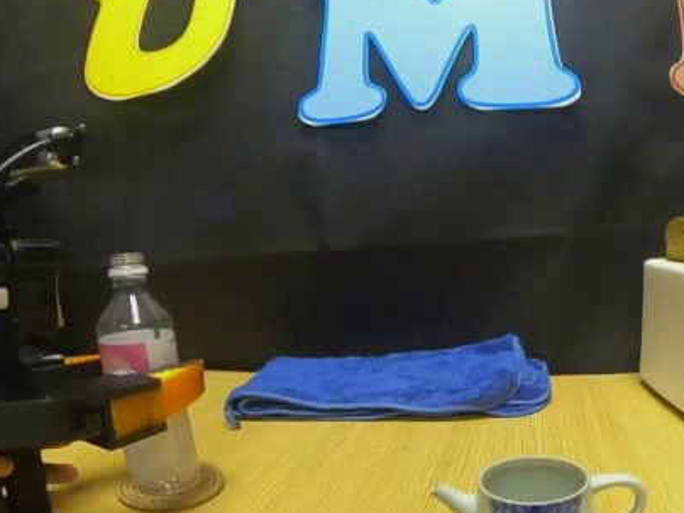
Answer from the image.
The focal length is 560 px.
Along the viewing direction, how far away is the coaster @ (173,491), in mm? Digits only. 374
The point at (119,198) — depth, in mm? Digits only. 768
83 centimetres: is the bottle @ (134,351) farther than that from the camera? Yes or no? no
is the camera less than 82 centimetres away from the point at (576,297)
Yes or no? yes
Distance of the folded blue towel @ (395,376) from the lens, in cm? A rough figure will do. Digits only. 57
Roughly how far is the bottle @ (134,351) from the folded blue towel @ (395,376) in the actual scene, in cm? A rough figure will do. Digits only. 31
